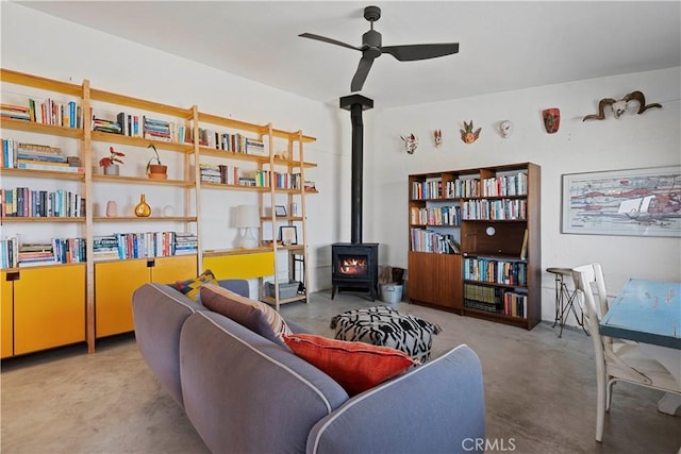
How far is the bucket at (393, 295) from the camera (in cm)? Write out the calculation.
Opposite edges: (381, 293), (402, 293)
Physical size ~ 29.9 cm
Size in the image = 402 - 381 = 21 px
Focal length ~ 350 px
Depth = focal length * physical size / size in the image = 350 * 29.9 / 21 = 498.3 cm
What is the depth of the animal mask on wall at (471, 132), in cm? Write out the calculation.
Opposite edges: (470, 120), (470, 143)
Physical size ~ 30.9 cm
Size in the image = 143 - 120 = 23 px
Depth = focal length * physical size / size in the image = 350 * 30.9 / 23 = 470.2 cm
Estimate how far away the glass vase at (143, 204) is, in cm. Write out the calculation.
Opposite edges: (143, 193), (143, 217)
Physical size ~ 22.8 cm
Size in the image = 217 - 193 = 24 px
Depth = focal length * physical size / size in the image = 350 * 22.8 / 24 = 332.5 cm
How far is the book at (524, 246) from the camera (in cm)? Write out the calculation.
Opposite edges: (525, 229), (523, 260)
Physical size ~ 33.8 cm
Size in the image = sqrt((525 - 523)**2 + (260 - 229)**2) = 31 px
Depth = focal length * physical size / size in the image = 350 * 33.8 / 31 = 381.6 cm
